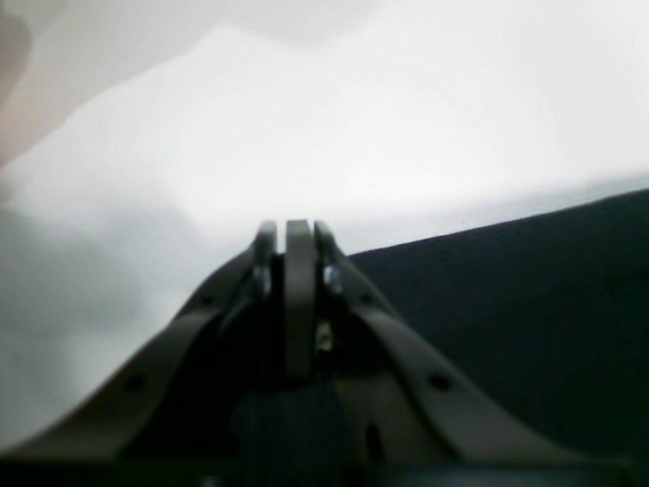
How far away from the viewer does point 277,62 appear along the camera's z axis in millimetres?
218

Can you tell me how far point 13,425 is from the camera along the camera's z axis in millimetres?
193

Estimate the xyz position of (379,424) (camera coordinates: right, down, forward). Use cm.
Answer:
(1.1, 3.5, 7.3)

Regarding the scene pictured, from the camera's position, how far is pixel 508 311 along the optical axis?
0.576 feet

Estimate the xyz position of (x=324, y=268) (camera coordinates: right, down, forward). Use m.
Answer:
(0.000, 0.007, 0.099)

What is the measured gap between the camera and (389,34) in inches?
8.54

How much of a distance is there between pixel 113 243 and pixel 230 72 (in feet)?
0.410

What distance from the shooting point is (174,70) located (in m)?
0.222

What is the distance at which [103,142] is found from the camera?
0.716ft

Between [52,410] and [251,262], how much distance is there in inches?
7.36

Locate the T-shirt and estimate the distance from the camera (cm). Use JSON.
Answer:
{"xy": [558, 305], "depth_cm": 17.6}

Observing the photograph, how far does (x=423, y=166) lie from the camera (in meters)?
0.203

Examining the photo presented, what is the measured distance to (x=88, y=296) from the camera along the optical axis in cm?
20.3

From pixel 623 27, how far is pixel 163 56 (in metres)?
0.261

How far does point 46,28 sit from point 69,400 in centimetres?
24.7
